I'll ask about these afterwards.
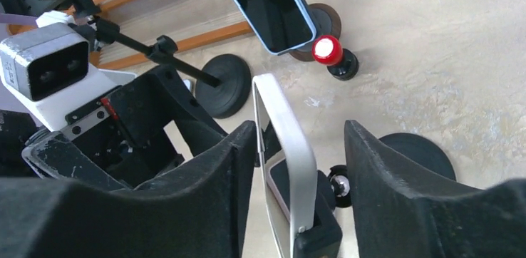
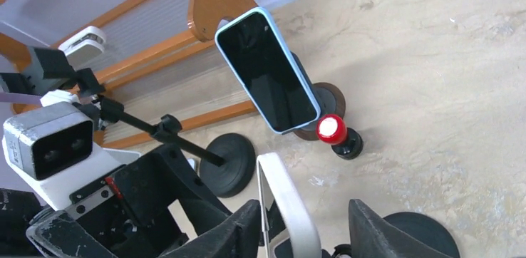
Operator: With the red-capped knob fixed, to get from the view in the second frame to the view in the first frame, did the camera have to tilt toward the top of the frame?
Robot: No.
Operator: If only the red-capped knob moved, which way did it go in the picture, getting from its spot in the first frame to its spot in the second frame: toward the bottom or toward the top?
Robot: Toward the bottom.
